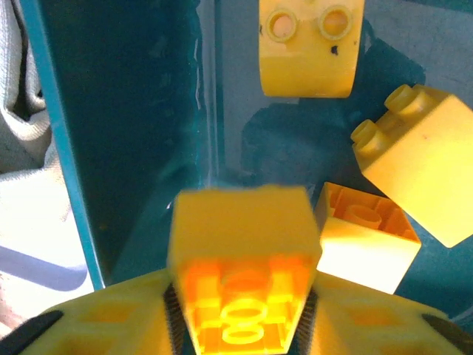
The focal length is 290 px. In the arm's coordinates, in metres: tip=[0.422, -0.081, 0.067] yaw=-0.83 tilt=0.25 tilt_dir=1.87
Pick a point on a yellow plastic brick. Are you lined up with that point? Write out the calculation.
Yellow plastic brick: pixel (414, 153)
Spot straight below the gripper: (240, 282)
Error right in the image ≈ 0.048 m
Error up in the image ≈ 0.043 m
Image right, in the arm's axes = (cos(yaw), sin(yaw)) = (cos(-0.83), sin(-0.83)) = (0.675, -0.738)
Image up, in the arm's axes = (-sin(yaw), cos(yaw)) = (0.738, 0.675)
Move = error right · image right + error up · image up = 0.048 · (0.675, -0.738) + 0.043 · (0.738, 0.675) = (0.064, -0.006) m
Goal = tip + move = (0.422, -0.081) + (0.064, -0.006) = (0.486, -0.087) m
Length of the move = √(0.064² + (-0.006)²) = 0.064 m
Lined up (within 0.02 m)? 0.064 ≥ 0.02, so no
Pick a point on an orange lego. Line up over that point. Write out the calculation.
Orange lego: pixel (245, 251)
Spot straight below the gripper: (240, 282)
Error right in the image ≈ 0.007 m
Error up in the image ≈ 0.029 m
Image right, in the arm's axes = (cos(yaw), sin(yaw)) = (cos(-0.83), sin(-0.83)) = (0.675, -0.738)
Image up, in the arm's axes = (-sin(yaw), cos(yaw)) = (0.738, 0.675)
Move = error right · image right + error up · image up = 0.007 · (0.675, -0.738) + 0.029 · (0.738, 0.675) = (0.026, 0.014) m
Goal = tip + move = (0.422, -0.081) + (0.026, 0.014) = (0.448, -0.067) m
Length of the move = √(0.026² + 0.014²) = 0.030 m
Lined up before the move (within 0.02 m)? 0.030 ≥ 0.02, so no
